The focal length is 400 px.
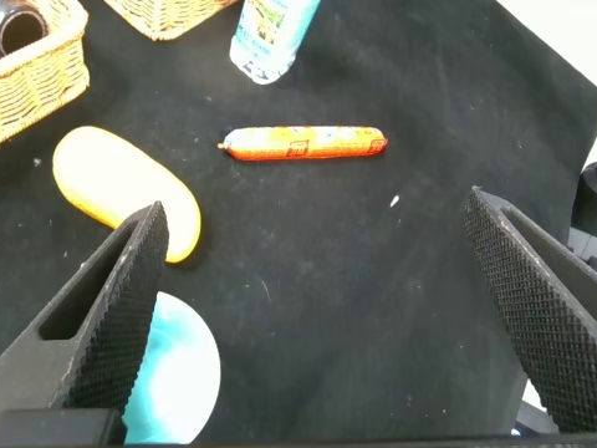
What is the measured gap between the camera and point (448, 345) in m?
0.360

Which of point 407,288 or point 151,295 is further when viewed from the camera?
point 407,288

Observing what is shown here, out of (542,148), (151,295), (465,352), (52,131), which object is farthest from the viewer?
(542,148)

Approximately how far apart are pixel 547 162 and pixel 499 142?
79 millimetres

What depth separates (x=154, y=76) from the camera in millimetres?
362

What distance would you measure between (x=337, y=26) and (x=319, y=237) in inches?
11.23

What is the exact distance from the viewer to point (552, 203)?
1.630 ft

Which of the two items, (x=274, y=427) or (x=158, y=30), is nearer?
(x=274, y=427)

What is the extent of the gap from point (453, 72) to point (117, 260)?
54.3cm

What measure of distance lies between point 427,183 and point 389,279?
127mm

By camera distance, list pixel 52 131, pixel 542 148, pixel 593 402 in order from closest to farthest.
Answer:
pixel 593 402 < pixel 52 131 < pixel 542 148

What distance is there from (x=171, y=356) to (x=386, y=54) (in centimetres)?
42.6

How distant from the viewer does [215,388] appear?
0.195 meters

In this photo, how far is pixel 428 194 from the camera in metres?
0.426

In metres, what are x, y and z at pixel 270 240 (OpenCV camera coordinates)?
(-0.024, 0.014, 0.337)

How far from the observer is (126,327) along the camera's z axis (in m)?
0.090

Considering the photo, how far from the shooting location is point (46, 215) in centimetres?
27.9

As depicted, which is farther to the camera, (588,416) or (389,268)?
(389,268)

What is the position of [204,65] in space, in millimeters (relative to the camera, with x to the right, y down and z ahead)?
(-92, -155, 388)

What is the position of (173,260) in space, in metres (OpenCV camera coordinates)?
(-0.089, 0.026, 0.284)

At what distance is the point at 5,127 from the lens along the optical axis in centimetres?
28.3

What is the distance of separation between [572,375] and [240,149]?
30.0cm

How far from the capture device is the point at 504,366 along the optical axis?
1.228ft
